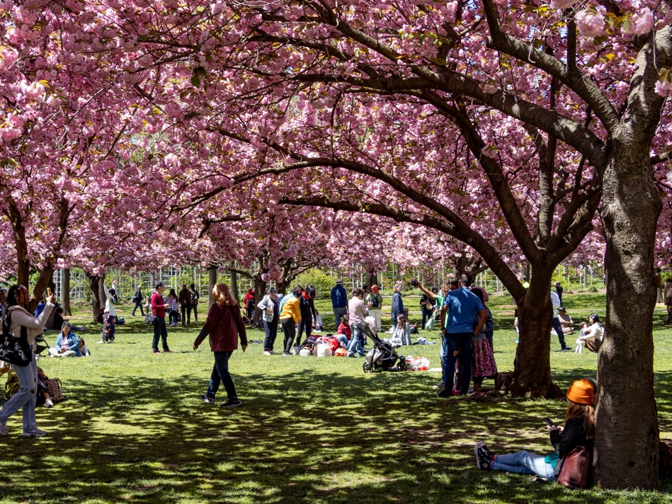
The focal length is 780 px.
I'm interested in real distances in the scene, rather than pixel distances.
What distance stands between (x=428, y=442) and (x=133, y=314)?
37588 mm

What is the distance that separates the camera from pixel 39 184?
11.7 m

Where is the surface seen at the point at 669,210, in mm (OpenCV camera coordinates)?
(5797, -722, 13684)

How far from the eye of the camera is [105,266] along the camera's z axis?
3209 centimetres

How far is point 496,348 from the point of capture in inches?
806

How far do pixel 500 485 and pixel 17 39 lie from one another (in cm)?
568

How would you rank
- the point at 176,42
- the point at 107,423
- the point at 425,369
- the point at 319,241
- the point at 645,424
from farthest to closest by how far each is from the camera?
the point at 319,241, the point at 425,369, the point at 107,423, the point at 176,42, the point at 645,424

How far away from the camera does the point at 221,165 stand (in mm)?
12380

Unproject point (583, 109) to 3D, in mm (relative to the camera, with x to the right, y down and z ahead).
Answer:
(4086, -2362, 12966)

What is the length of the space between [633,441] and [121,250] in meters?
30.1

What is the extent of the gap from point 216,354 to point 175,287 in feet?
138

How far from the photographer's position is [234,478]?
6789 mm

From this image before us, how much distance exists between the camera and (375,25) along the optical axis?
981cm

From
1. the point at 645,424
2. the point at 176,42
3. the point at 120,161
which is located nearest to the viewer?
the point at 645,424

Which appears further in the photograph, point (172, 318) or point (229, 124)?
point (172, 318)

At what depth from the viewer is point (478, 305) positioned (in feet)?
37.5

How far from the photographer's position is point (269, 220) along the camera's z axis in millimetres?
13079

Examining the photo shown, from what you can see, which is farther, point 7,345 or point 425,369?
point 425,369

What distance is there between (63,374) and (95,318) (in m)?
22.1

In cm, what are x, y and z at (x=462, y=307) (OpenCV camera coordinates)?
(183, 80, 1127)

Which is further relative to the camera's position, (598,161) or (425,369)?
(425,369)

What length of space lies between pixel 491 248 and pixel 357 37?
405cm

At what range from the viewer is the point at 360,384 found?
13.4m
